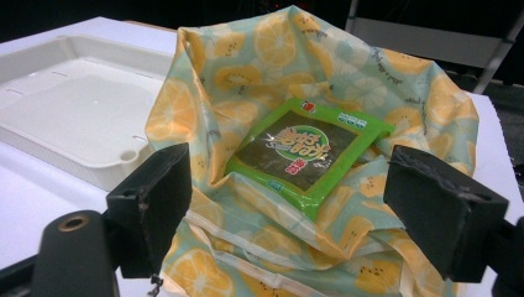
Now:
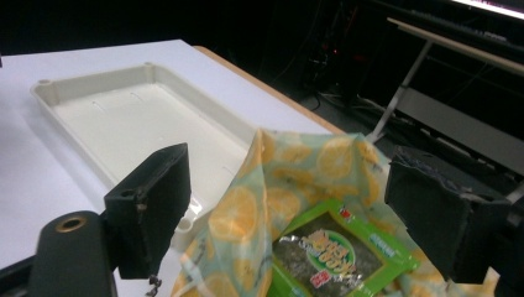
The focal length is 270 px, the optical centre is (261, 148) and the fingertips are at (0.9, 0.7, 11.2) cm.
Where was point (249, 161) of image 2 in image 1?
[174, 55]
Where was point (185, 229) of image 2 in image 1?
[131, 159]
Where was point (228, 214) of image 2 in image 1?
[165, 117]
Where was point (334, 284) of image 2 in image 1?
[311, 167]
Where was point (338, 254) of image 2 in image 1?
[309, 142]
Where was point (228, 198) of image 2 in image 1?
[159, 99]
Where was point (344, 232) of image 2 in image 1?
[311, 122]
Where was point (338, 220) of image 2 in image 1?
[302, 114]
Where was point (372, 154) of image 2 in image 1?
[311, 22]
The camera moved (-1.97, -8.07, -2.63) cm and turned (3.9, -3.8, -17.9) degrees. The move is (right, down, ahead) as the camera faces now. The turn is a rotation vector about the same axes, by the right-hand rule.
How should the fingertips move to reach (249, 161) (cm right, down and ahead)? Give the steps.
Same point in image 1: (174, 55)
Lens distortion: small
Corrected for the turn = (174, 55) rotated by (-3.9, 3.8, 17.9) degrees = (223, 58)
Shift in y = 58 − 161 = -103 px
Pixels from centre = 58 − 148 = -90 px
Depth = (focal length × move down − pixels from centre × move ahead) ÷ shift = (270 × (-8.07) − (-90) × (-2.63)) ÷ (-103) = (-2178.9 − 236.7) ÷ (-103) = -2415.6 ÷ (-103) = 23.5 cm
Right of the camera = (x − centre x) × depth ÷ focal length = (249 − 261) × 23.5 ÷ 270 = -1.0 cm
Down from the camera = (y − centre y) × depth ÷ focal length = (161 − 148) × 23.5 ÷ 270 = 1.1 cm
From the fingertips = (right, down, depth) − fingertips = (-1.0, 1.1, 23.5) − (0.9, 0.7, 11.2) = (-1.9, 0.4, 12.3) cm
Would the fingertips close on that exact spot? no
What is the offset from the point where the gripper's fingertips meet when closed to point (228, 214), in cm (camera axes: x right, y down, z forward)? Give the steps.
Same point in image 1: (165, 117)
Lens distortion: small
Corrected for the turn = (165, 117) rotated by (-3.9, 3.8, 17.9) degrees = (196, 111)
Shift in y = 111 − 214 = -103 px
Pixels from centre = 111 − 148 = -37 px
Depth = (focal length × move down − pixels from centre × move ahead) ÷ shift = (270 × (-8.07) − (-37) × (-2.63)) ÷ (-103) = (-2178.9 − 97.31) ÷ (-103) = -2276.21 ÷ (-103) = 22.1 cm
Right of the camera = (x − centre x) × depth ÷ focal length = (228 − 261) × 22.1 ÷ 270 = -2.7 cm
Down from the camera = (y − centre y) × depth ÷ focal length = (214 − 148) × 22.1 ÷ 270 = 5.4 cm
From the fingertips = (right, down, depth) − fingertips = (-2.7, 5.4, 22.1) − (0.9, 0.7, 11.2) = (-3.6, 4.7, 10.9) cm
Would the fingertips close on that exact spot? no
